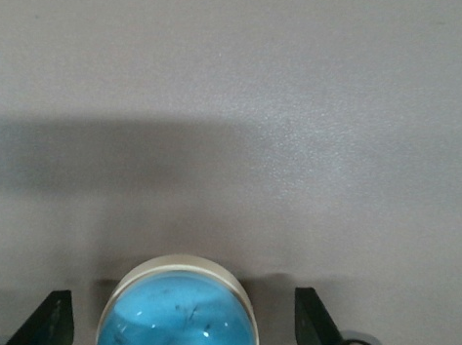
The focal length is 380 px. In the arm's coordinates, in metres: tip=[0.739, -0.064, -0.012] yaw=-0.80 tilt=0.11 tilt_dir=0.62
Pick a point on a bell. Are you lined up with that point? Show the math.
Bell: at (175, 328)
Where the gripper would land: (183, 295)
Offset right in the image ~ -0.001 m
Offset up in the image ~ 0.004 m
Image right, in the arm's axes = (cos(yaw), sin(yaw)) = (cos(-0.80), sin(-0.80)) = (0.697, -0.717)
Image up, in the arm's axes = (-sin(yaw), cos(yaw)) = (0.717, 0.697)
Move = offset right * image right + offset up * image up = -0.001 * (0.697, -0.717) + 0.004 * (0.717, 0.697) = (0.002, 0.004) m
Target = tip + move = (0.739, -0.064) + (0.002, 0.004) = (0.741, -0.060) m
Distance to move = sqrt(0.002**2 + 0.004**2) = 0.004 m
Lined up (within 0.02 m)? 0.004 < 0.02, so yes
